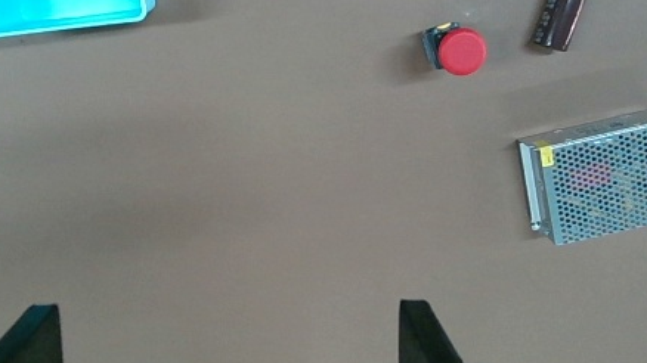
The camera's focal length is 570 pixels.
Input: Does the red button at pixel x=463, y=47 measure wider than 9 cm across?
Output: nope
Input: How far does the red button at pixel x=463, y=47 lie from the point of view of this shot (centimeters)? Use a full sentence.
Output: From where the picture was taken, the red button at pixel x=463, y=47 is about 46.4 cm away.
